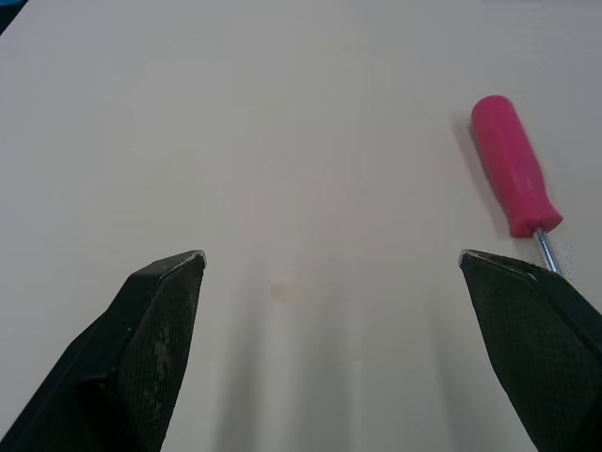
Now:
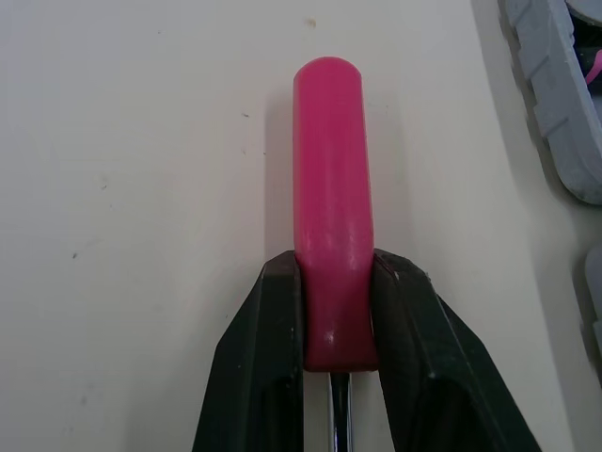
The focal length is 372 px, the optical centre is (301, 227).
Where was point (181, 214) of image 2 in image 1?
out of view
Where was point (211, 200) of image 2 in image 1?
out of view
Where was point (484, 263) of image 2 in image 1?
out of view
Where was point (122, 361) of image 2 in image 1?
out of view
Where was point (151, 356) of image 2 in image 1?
out of view
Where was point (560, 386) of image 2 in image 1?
out of view
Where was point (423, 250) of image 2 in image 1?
out of view
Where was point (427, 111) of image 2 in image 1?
out of view
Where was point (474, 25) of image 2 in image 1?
out of view
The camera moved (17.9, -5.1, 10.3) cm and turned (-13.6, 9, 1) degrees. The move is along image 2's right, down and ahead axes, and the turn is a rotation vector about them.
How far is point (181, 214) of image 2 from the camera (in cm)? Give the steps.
Match in image 1: out of view, so can't triangulate
Depth by eye ≈ 10.3 cm
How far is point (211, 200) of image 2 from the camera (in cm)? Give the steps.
Match in image 1: out of view, so can't triangulate
Depth by eye ≈ 10.5 cm
